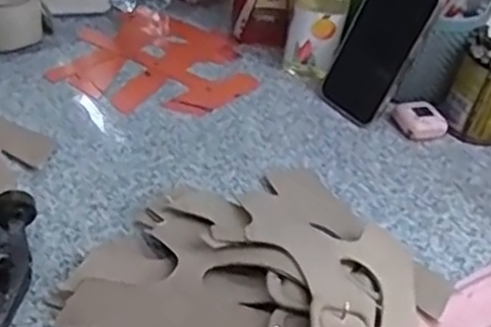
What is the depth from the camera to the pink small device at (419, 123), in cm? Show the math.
Opposite edges: (394, 120), (446, 120)
Actual size across the line of sight ≈ 5.2 cm
Size in pixels = 446 - 394 = 52 px
Focal length ≈ 710 px
Depth = focal length × actual size / size in pixels = 710 × 5.2 / 52 = 71.0 cm
